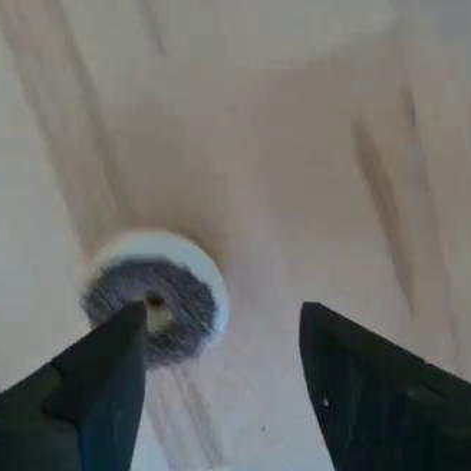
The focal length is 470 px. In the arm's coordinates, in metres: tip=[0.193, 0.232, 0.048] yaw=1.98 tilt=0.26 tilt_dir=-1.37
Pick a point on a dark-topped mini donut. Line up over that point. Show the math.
Dark-topped mini donut: pixel (158, 293)
Going straight down, the gripper lands at: (263, 257)
Gap right in the picture ≈ -0.029 m
Gap up in the picture ≈ -0.007 m
Picture right, in the arm's axes = (cos(yaw), sin(yaw)) = (cos(1.98), sin(1.98)) = (-0.398, 0.917)
Picture up, in the arm's axes = (-sin(yaw), cos(yaw)) = (-0.917, -0.398)
Move = gap right × picture right + gap up × picture up = -0.029 × (-0.398, 0.917) + (-0.007) × (-0.917, -0.398) = (0.018, -0.024) m
Target = tip + move = (0.193, 0.232) + (0.018, -0.024) = (0.211, 0.208) m
Length of the move = √(0.018² + (-0.024)²) = 0.030 m
Lined up to begin with (within 0.02 m)? 0.030 ≥ 0.02, so no
